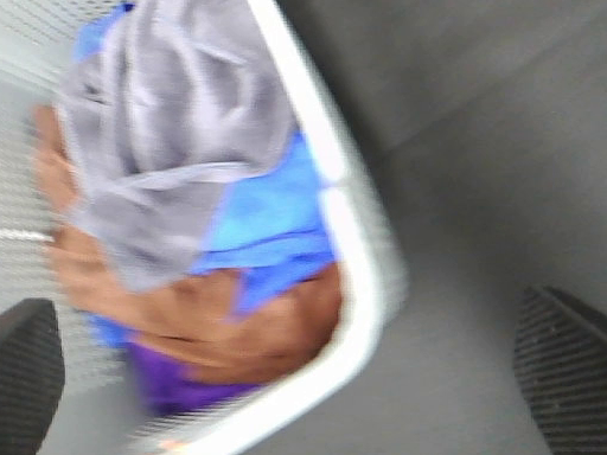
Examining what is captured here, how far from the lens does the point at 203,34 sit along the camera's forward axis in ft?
1.356

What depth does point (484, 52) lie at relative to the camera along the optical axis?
0.442 m

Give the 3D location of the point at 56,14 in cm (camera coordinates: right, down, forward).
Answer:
(-20.9, -18.0, 48.0)

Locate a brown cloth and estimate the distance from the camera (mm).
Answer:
(217, 326), 421 mm

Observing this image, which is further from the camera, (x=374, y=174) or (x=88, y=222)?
(x=374, y=174)

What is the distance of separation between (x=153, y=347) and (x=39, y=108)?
244 millimetres

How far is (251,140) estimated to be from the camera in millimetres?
419

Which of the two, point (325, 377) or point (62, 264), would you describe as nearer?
point (325, 377)

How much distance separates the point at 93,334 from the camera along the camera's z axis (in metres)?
0.460

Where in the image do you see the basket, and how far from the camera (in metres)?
(364,266), 0.264 metres

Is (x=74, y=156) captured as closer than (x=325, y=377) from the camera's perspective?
No

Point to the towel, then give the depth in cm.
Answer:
(163, 123), 44.1 cm

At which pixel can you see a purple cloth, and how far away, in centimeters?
(186, 385), 45.2 centimeters

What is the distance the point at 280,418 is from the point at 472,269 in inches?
8.45

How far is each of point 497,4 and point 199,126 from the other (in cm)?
24.5

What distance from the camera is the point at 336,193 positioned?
0.906ft

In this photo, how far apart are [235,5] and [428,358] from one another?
29.8 cm

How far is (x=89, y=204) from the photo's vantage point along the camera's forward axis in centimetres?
38.7

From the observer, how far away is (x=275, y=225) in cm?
42.7

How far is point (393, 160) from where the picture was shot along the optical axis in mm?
461

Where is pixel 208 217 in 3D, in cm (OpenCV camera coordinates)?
(-7.3, -0.8, 44.5)

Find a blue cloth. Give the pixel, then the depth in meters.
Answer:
(269, 212), 0.429 meters
